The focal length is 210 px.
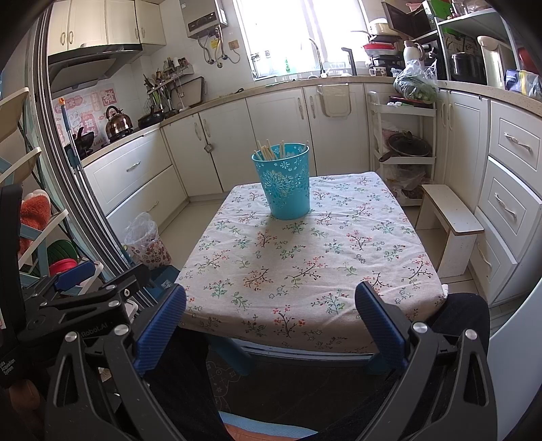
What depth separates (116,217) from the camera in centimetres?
102.9

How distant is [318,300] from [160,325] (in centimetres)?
26.7

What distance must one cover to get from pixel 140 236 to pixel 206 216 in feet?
1.939

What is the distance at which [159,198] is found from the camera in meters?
1.406

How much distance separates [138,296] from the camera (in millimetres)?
671

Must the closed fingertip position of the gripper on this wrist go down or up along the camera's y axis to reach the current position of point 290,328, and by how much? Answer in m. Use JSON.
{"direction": "down", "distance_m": 0.113}

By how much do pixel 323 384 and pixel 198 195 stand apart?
1.630 metres

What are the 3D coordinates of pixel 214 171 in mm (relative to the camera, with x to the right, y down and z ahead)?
(-439, -429, 1526)

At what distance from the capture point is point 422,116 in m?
0.886

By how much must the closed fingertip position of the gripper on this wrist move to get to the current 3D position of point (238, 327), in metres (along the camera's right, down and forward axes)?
(-0.054, 0.126, 0.179)

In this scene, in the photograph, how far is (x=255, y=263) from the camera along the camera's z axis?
15.98 inches

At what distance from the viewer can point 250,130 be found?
4.192 feet

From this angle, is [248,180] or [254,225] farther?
[248,180]

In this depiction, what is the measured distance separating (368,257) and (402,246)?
7.6 centimetres

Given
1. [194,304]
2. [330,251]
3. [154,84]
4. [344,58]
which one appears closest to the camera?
[194,304]

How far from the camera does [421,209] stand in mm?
849

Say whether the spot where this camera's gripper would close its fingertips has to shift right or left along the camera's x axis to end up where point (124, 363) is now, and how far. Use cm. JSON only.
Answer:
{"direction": "left", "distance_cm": 5.1}

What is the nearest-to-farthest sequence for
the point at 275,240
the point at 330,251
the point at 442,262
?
the point at 330,251
the point at 275,240
the point at 442,262

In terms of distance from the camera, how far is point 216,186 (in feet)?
5.290

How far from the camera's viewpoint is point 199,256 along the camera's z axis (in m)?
0.452

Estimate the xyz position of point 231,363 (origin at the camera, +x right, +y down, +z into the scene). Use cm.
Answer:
(-11.4, 39.4, 50.6)

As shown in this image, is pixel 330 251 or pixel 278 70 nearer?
pixel 330 251

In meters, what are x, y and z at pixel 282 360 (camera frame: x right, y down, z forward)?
(0.039, 0.452, 0.603)

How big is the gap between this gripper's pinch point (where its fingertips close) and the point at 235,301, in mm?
232

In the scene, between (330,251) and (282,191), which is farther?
(282,191)

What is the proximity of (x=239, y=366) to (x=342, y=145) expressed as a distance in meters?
1.284

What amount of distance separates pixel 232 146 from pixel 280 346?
52.99 inches
